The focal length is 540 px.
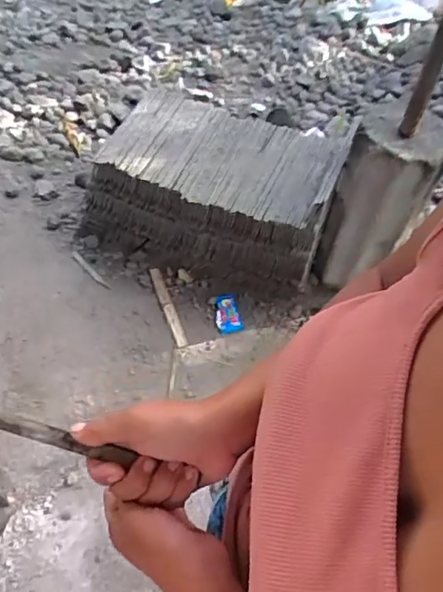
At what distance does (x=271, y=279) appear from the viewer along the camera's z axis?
1651 millimetres

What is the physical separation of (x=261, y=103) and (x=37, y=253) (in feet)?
4.10

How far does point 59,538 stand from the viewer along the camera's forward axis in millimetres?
1291

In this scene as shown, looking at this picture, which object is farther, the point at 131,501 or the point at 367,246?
the point at 367,246

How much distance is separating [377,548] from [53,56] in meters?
2.71

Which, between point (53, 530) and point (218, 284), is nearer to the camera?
point (53, 530)

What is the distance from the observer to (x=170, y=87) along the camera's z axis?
7.945 feet

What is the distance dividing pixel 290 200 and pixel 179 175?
1.043 feet

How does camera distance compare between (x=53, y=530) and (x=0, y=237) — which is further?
(x=0, y=237)

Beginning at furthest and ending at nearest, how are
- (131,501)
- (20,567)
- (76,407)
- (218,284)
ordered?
(218,284)
(76,407)
(20,567)
(131,501)

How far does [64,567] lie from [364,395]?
122.6cm

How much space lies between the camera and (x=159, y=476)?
40.7cm

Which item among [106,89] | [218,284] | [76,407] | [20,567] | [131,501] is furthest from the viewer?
[106,89]

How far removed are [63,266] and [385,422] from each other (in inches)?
62.97

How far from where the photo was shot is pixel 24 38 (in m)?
2.56

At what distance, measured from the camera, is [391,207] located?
1382 mm

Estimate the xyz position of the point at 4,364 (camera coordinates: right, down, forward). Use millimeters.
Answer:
(-618, 195, 1542)

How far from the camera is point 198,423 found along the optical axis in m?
0.40

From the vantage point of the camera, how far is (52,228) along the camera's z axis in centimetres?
182.8

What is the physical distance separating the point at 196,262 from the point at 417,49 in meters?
1.71

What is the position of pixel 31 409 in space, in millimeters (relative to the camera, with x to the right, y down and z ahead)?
(-513, 305, 1460)

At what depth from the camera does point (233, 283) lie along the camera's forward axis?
171.1cm

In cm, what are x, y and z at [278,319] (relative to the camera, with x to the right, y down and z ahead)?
(17.9, 7.3, 169.0)
